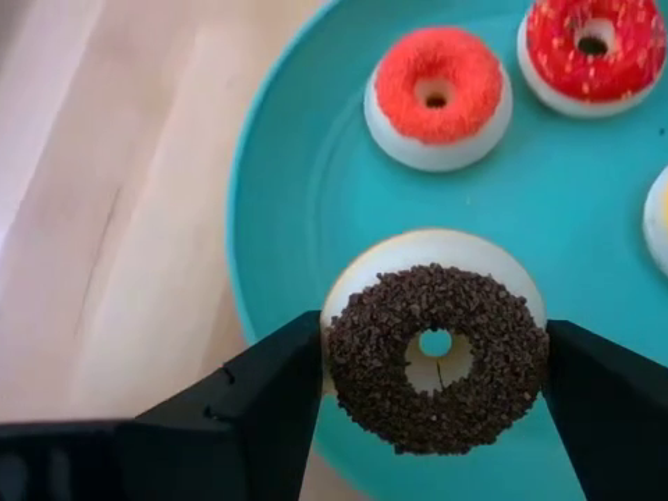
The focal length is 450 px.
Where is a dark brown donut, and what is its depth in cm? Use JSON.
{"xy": [429, 298], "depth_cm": 8.8}
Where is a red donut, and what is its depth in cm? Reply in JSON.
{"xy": [596, 39], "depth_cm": 15.5}
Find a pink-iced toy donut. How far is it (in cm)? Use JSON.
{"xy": [439, 88], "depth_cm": 15.2}
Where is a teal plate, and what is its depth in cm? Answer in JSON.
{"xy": [547, 199], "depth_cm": 15.6}
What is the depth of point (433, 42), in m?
0.148
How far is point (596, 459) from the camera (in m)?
0.078
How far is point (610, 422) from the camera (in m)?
0.074
